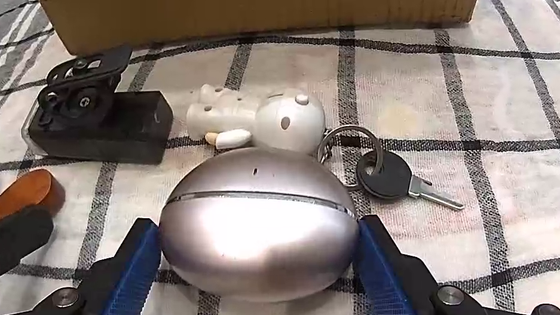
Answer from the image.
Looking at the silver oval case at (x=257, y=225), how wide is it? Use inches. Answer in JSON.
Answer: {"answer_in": 2.4}
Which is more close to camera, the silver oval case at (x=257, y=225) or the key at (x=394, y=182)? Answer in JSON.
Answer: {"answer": "silver oval case"}
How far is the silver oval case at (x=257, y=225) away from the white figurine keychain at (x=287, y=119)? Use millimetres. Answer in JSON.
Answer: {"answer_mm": 39}
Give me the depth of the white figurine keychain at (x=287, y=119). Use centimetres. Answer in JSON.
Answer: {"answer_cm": 12.4}
